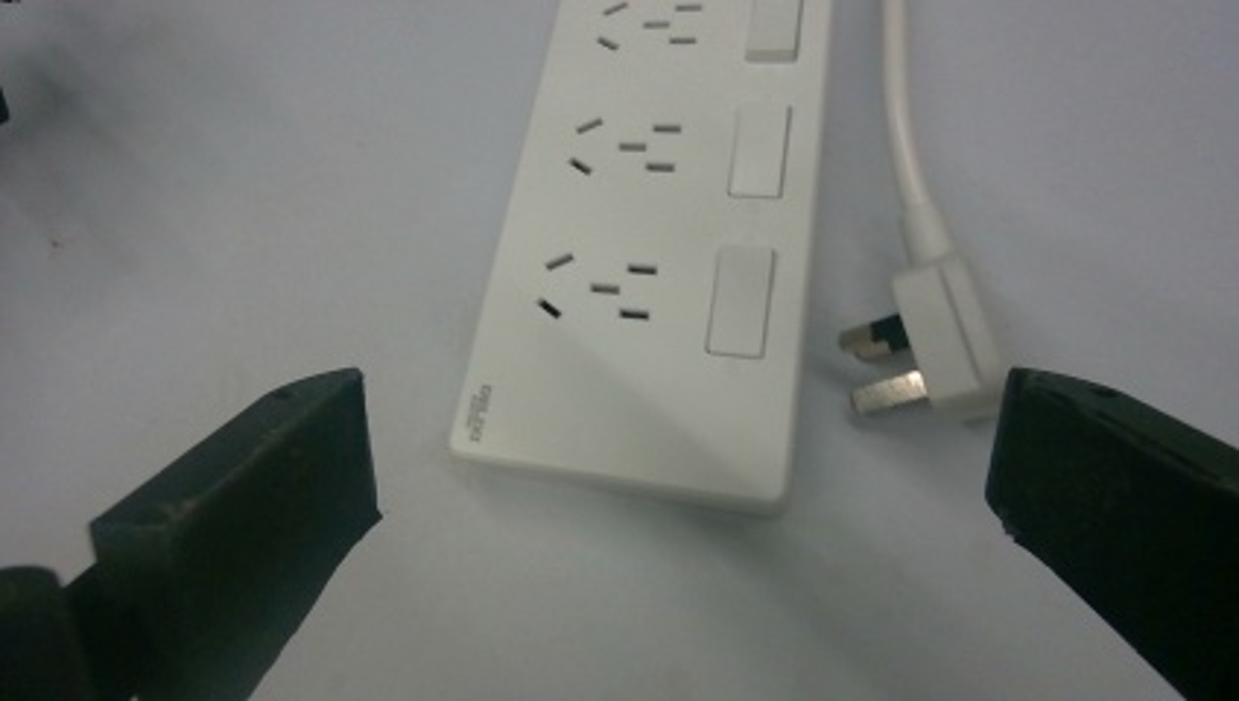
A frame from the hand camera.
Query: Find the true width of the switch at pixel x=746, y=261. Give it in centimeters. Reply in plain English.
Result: The true width of the switch at pixel x=746, y=261 is 1.3 cm.
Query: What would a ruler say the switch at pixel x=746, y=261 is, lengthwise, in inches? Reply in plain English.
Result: The physical length of the switch at pixel x=746, y=261 comes to roughly 1.1 in.
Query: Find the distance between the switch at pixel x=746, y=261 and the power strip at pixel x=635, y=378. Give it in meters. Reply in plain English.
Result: Between the switch at pixel x=746, y=261 and the power strip at pixel x=635, y=378, the distance is 0.041 m.
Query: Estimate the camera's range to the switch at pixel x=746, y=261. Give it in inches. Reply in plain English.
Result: Along the camera's viewing axis, the switch at pixel x=746, y=261 is 6.3 in out.
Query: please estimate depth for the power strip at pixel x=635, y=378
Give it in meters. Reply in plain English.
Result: The z-distance from the camera to the power strip at pixel x=635, y=378 is 0.158 m.
